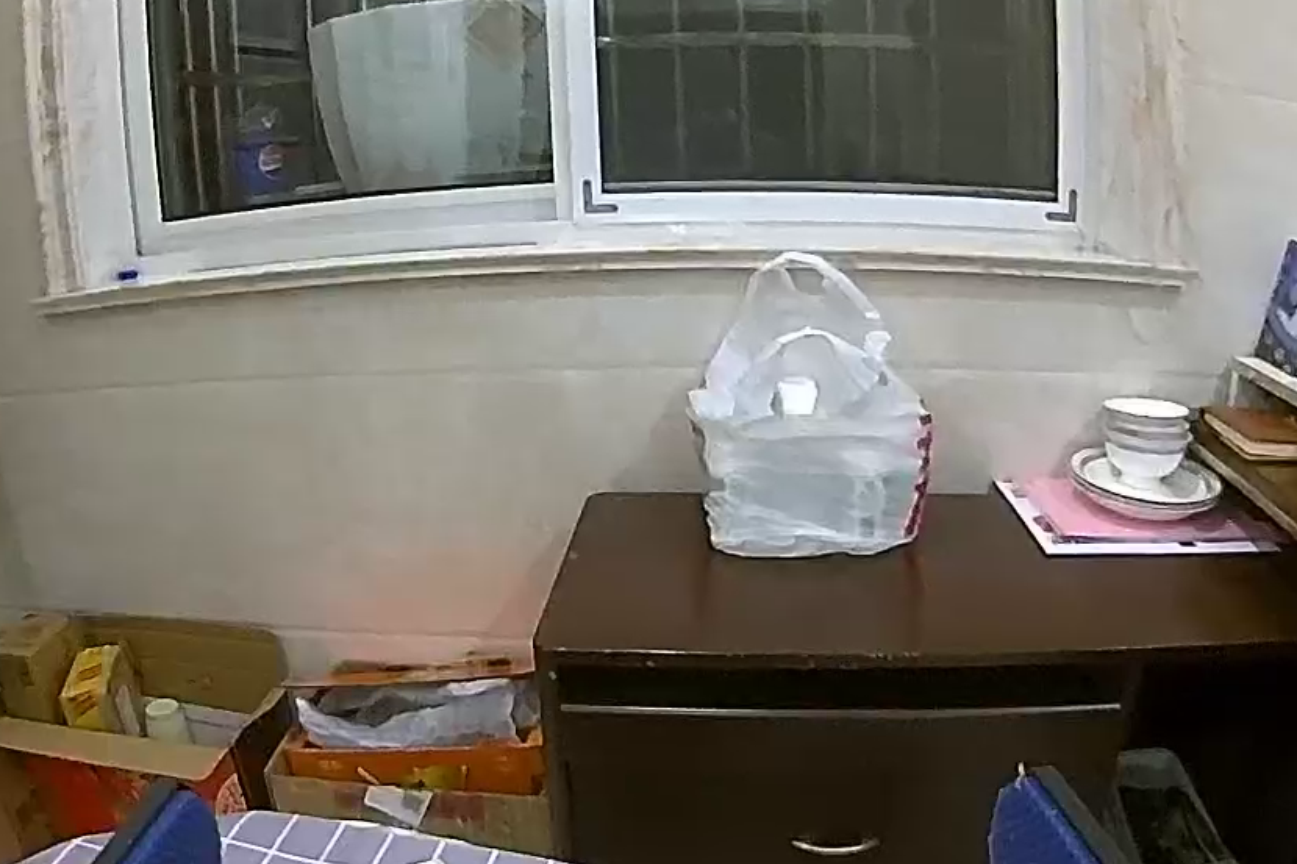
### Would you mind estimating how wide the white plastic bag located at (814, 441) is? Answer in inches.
My estimate is 10 inches.

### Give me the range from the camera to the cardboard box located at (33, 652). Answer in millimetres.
Close to 1288 millimetres.

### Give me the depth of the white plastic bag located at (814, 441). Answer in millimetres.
Close to 989 millimetres.

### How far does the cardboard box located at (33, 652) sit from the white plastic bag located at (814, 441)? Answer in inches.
About 46 inches, straight-line.

